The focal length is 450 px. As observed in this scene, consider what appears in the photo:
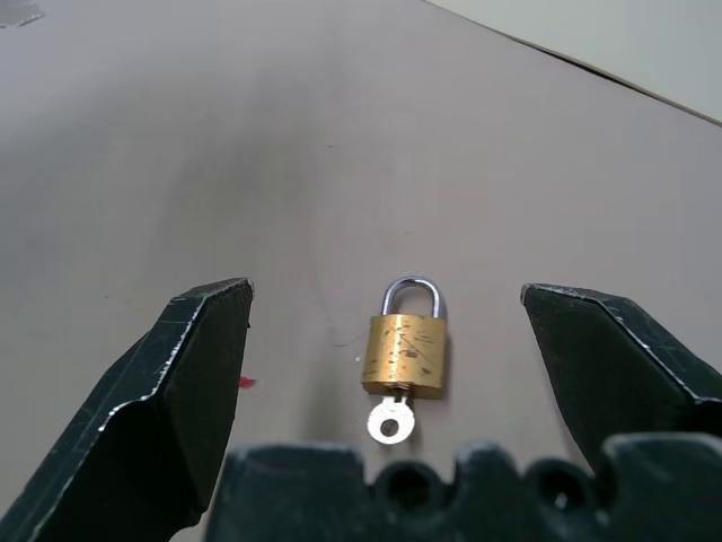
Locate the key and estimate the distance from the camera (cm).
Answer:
(390, 422), 11.5 cm

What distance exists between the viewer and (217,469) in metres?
0.074

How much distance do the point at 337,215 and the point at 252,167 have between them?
50mm

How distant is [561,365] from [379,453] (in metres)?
0.050

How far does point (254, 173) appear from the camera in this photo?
0.607 ft

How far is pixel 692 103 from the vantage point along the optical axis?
0.177m

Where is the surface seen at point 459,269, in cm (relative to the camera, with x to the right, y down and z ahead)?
(3.3, 0.0, 14.2)

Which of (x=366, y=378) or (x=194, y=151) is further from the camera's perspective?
(x=194, y=151)

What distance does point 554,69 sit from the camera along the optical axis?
0.671ft

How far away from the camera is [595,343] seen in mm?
75

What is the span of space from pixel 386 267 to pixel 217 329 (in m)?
0.078

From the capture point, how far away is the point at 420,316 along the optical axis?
123 millimetres

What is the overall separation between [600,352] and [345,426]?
0.066 m

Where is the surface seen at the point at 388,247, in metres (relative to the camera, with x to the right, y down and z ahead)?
(0.011, -0.008, 0.151)

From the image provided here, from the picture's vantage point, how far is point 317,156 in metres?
0.188

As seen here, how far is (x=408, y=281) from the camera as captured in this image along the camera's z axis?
0.138 metres

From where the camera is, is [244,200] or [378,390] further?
[244,200]

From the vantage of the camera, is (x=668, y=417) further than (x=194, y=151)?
No
